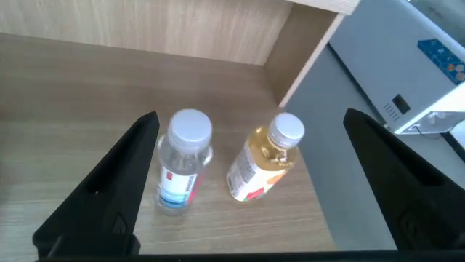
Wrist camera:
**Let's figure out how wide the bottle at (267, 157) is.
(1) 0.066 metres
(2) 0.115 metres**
(1)

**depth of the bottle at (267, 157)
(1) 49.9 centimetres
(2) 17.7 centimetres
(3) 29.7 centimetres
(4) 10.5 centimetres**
(3)

